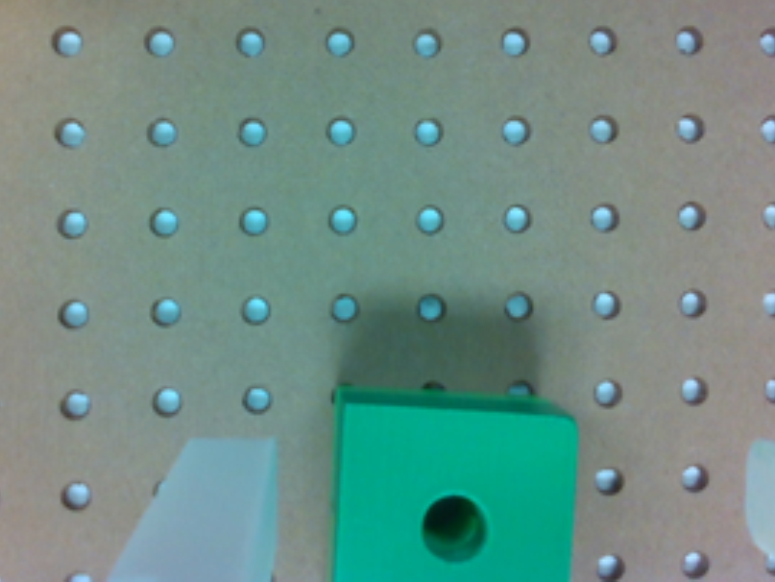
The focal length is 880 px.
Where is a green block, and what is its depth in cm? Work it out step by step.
Pixel: (456, 485)
Opposite edges: (334, 483), (573, 492)
Apparent span = √((573 - 334)² + (492 - 483)²) = 239 px
Physical span ≈ 5.8 cm
Distance from the camera = focal length × physical span / apparent span = 880 × 5.8 / 239 = 21.4 cm
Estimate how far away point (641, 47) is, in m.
0.250
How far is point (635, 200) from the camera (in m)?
0.249
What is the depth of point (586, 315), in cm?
24.8
